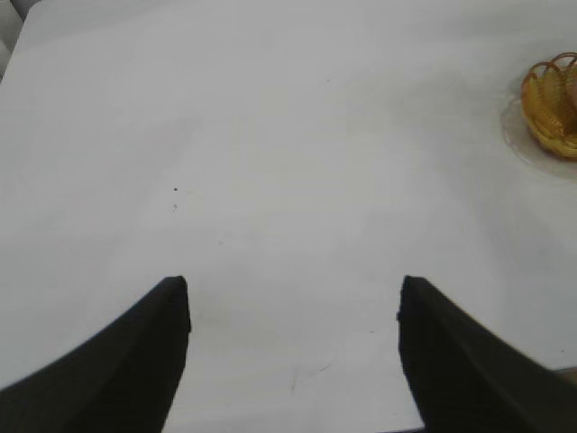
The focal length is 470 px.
The camera depth at the spot at pixel 362,132 is 459 millimeters.
The camera depth at the spot at pixel 559,78 is 450 millimeters.
The camera depth at the spot at pixel 542,57 is 514 millimeters.
The camera depth at the spot at pixel 488,266 is 373 millimeters.
The camera depth at the spot at pixel 196,204 is 414 millimeters.
The camera depth at the spot at pixel 301,226 is 398 millimeters.
In this image, the depth of the spot at pixel 469,409 is roughly 84 millimeters.
